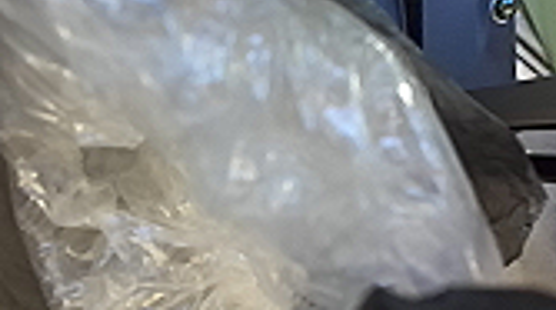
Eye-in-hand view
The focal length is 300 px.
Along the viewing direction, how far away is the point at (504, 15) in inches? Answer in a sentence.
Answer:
It's 21 in away.
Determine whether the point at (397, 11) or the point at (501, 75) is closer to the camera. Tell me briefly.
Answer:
the point at (397, 11)
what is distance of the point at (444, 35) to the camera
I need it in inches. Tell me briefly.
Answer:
20 in from the camera.
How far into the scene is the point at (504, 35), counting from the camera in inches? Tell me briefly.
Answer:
Around 22 in.
